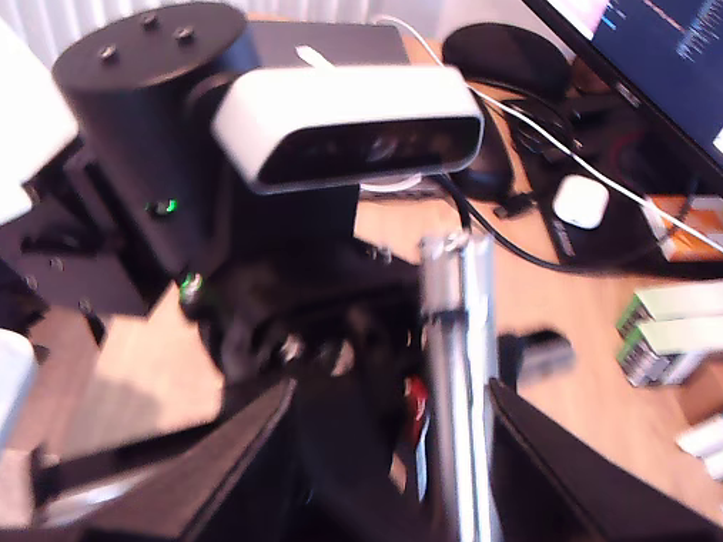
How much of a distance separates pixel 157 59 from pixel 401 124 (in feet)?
0.256

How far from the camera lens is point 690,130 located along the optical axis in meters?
0.546

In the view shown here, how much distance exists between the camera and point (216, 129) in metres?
0.186

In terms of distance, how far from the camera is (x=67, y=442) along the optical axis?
0.460 m

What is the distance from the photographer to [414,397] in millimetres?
185

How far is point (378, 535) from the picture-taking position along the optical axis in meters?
0.146

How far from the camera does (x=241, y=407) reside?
0.157 meters

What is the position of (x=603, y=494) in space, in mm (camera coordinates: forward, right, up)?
(86, 32, -30)

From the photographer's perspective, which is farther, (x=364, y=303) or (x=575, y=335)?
(x=575, y=335)

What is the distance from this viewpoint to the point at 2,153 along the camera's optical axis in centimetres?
23.5

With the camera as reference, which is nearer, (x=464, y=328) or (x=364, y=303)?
(x=464, y=328)

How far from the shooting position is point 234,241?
21.0 centimetres

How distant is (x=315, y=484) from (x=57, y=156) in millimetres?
168

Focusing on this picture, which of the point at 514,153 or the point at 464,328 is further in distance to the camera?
the point at 514,153

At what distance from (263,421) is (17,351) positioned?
0.513 meters

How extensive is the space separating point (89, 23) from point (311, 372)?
1053 millimetres

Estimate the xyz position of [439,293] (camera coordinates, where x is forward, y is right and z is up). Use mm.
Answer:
(155, 19, -5)

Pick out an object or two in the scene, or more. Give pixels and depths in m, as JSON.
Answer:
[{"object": "laser pointer", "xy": [457, 372], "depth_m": 0.156}]
